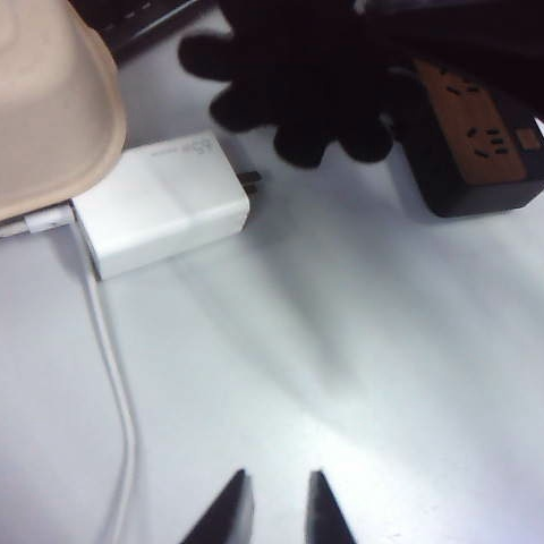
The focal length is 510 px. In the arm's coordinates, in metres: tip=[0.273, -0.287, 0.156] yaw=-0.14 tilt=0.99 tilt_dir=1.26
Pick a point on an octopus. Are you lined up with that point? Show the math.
Octopus: at (298, 91)
Spot straight below the gripper: (220, 506)
Error right in the picture ≈ 0.008 m
Error up in the picture ≈ 0.146 m
Picture right, in the arm's axes = (cos(yaw), sin(yaw)) = (cos(-0.14), sin(-0.14)) = (0.990, -0.140)
Picture up, in the arm's axes = (-sin(yaw), cos(yaw)) = (0.140, 0.990)
Move = error right × picture right + error up × picture up = 0.008 × (0.990, -0.140) + 0.146 × (0.140, 0.990) = (0.028, 0.143) m
New position = tip + move = (0.273, -0.287) + (0.028, 0.143) = (0.301, -0.144) m
Length of the move = √(0.028² + 0.143²) = 0.146 m
Lined up (within 0.02 m)? 0.146 ≥ 0.02, so no
